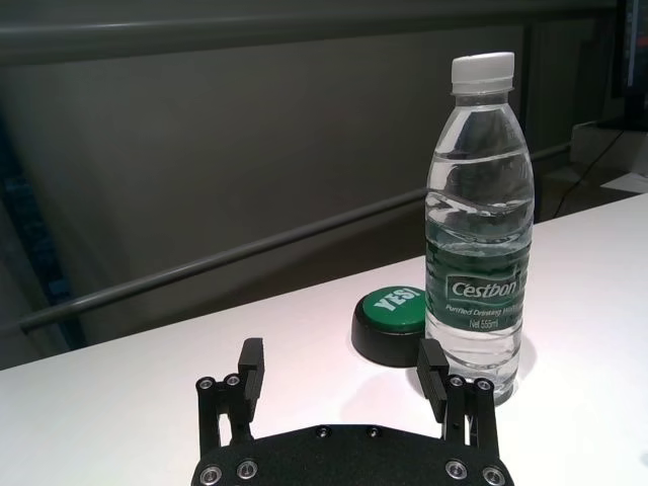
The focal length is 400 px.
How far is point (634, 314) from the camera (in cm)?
34.8
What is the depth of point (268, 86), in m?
0.795
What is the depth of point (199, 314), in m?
0.875
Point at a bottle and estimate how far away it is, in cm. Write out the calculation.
Position in the image: (478, 233)
Opposite edges: (426, 227), (532, 229)
Span in the image = sqrt((532 - 426)**2 + (229 - 227)**2) = 106 px
Actual span ~ 6.0 cm
Distance = focal length * actual span / span in the image = 400 * 6.0 / 106 = 22.6 cm
